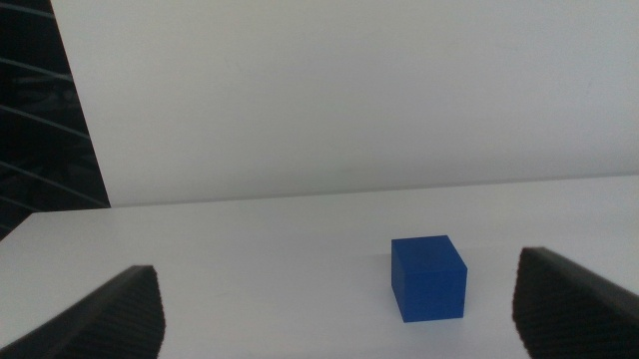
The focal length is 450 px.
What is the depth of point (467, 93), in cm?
59.3
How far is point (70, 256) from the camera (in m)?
0.50
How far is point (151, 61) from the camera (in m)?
0.56
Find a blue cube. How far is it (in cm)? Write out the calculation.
Position in the image: (427, 277)
Edges: (426, 237), (432, 319)
Span in pixels = sqrt((432 - 426)^2 + (319 - 237)^2) = 82 px
Actual span ≈ 6.8 cm
Distance from the camera = focal length * actual span / span in pixels = 450 * 6.8 / 82 = 37.3 cm
